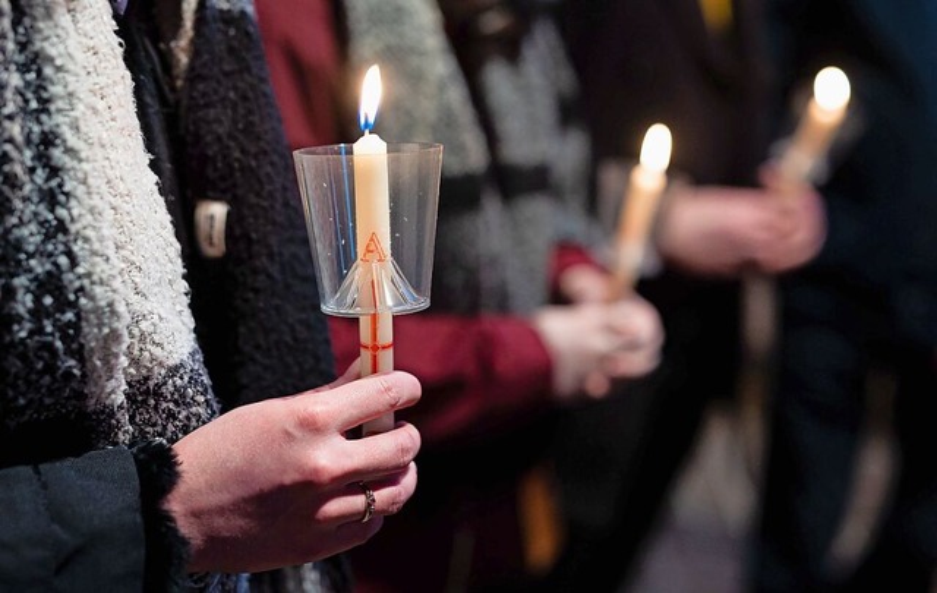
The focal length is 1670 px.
**Question:** How much jaw opening does the small flame seen at (369,98) require? Tell me briefly.
**Answer:** Around 0.3 inches across.

**Question:** I'm wondering whether the lit candle seen at (374,240) is less wide than 1.3 inches. Write 1 for yes and 0 for no.
**Answer:** 1

**Question:** Report the longest visible dimension of the small flame seen at (369,98). Answer in a sentence.
**Answer:** I'd say 1.2 inches.

**Question:** Roughly how far is the lit candle seen at (374,240) from the small flame seen at (369,98) in the actual scene? Tell me briefly.
**Answer:** Straight line: 2.8 inches.

